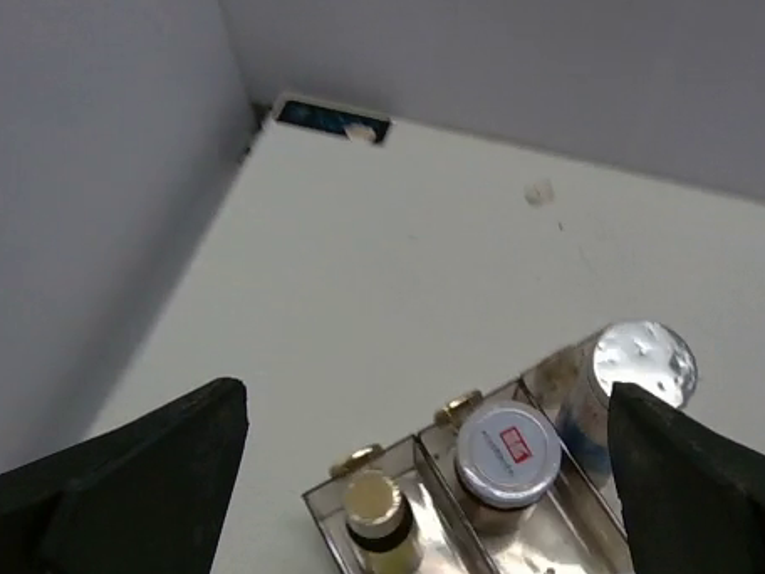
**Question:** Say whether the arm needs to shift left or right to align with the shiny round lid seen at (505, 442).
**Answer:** right

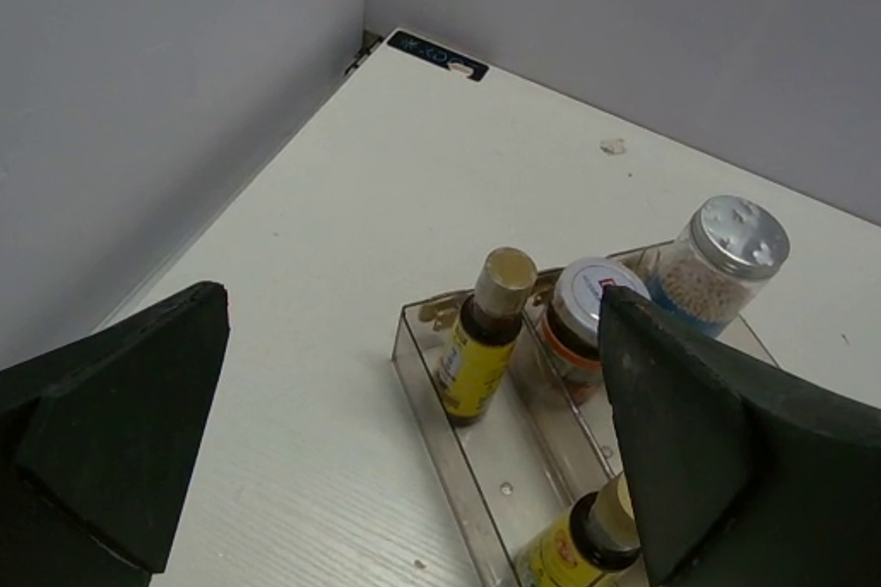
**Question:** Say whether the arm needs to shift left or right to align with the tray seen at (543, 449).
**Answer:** right

